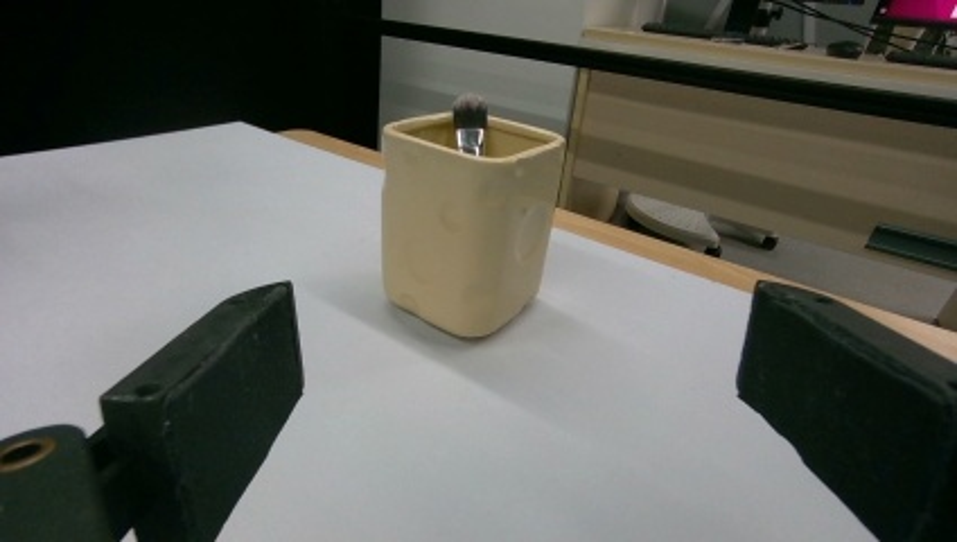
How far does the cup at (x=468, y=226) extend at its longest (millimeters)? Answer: 142 mm
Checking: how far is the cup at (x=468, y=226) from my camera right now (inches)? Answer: 9.4 in
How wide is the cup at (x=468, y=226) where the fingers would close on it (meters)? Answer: 0.095 m
